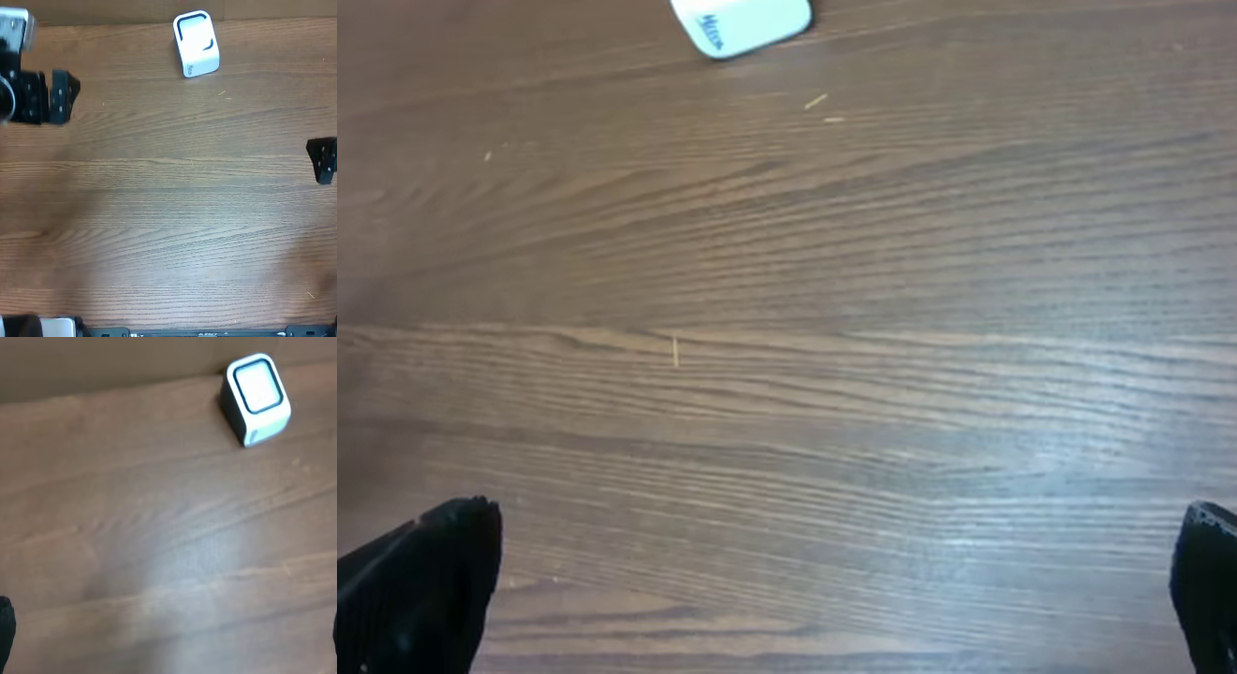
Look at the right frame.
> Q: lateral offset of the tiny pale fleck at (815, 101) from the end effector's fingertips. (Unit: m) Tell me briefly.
0.014 m left.
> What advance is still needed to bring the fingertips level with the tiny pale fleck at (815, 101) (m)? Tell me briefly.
The tiny pale fleck at (815, 101): 0.427 m.
